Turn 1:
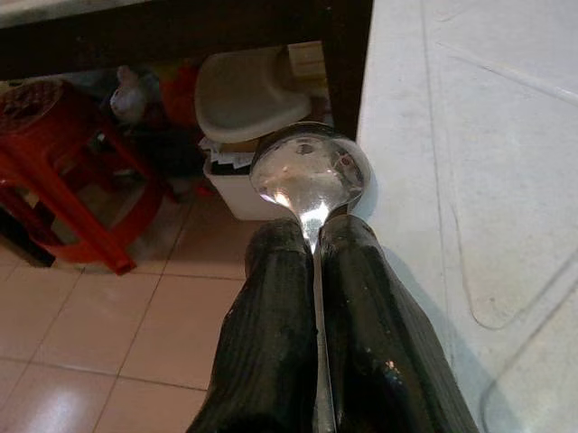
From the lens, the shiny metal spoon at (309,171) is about 12 cm away.
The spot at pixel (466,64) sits 16 cm from the camera.
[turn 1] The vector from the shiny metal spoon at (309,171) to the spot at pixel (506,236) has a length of 6 cm.
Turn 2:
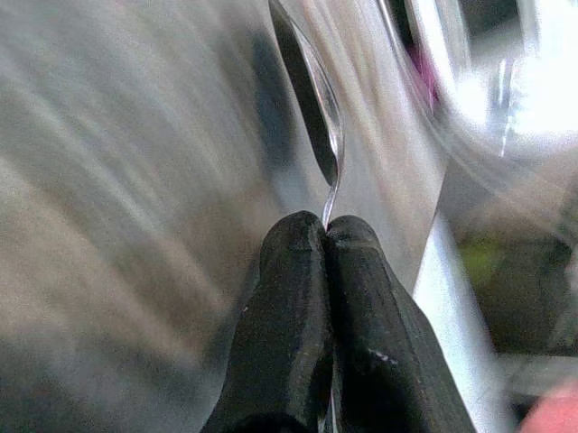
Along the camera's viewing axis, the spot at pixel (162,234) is 8 cm out.
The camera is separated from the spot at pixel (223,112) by 10 cm.
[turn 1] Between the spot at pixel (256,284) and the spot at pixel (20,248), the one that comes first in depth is the spot at pixel (256,284).
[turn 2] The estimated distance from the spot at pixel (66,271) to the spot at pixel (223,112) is 6 cm.
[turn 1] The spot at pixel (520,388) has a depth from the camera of 8 cm.
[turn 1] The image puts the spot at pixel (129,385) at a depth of 86 cm.
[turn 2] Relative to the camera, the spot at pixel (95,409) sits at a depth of 6 cm.
